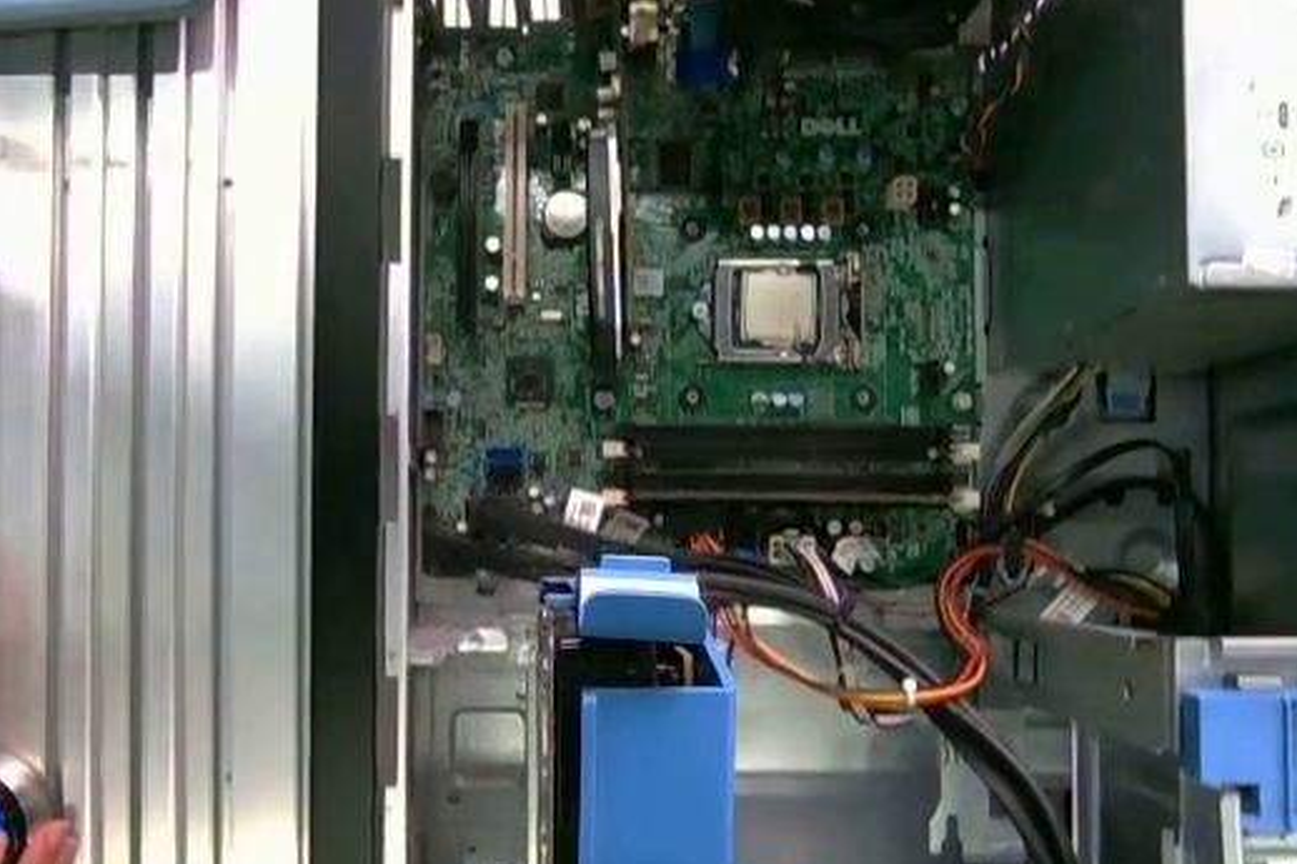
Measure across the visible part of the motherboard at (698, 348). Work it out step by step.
True span ≈ 21.5 cm
Edges: (698, 16), (698, 532)
Apparent span = 532 - 16 = 516 px
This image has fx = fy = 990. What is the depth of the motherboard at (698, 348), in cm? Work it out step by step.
Distance from the camera = focal length · true span / apparent span = 990 · 21.5 / 516 = 41.2 cm
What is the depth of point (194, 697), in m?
0.46
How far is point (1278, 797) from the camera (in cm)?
27.5
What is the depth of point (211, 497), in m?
0.46
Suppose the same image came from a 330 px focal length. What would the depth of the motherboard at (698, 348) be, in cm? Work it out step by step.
Distance from the camera = focal length · true span / apparent span = 330 · 21.5 / 516 = 13.8 cm
